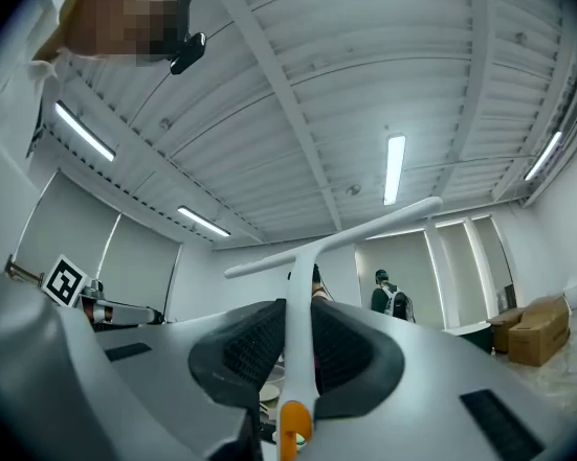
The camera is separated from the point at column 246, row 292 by 368.3 cm.
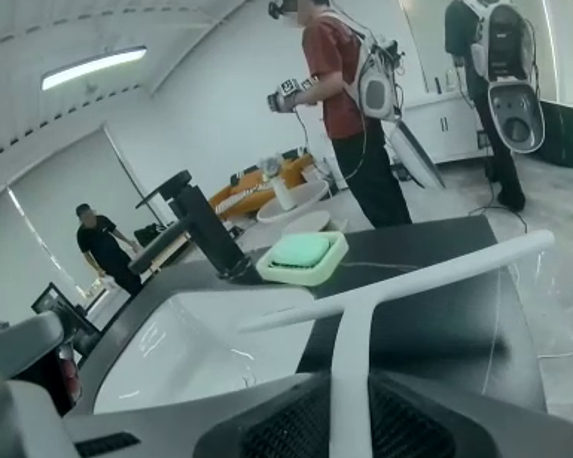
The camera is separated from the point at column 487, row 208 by 121.5 cm.
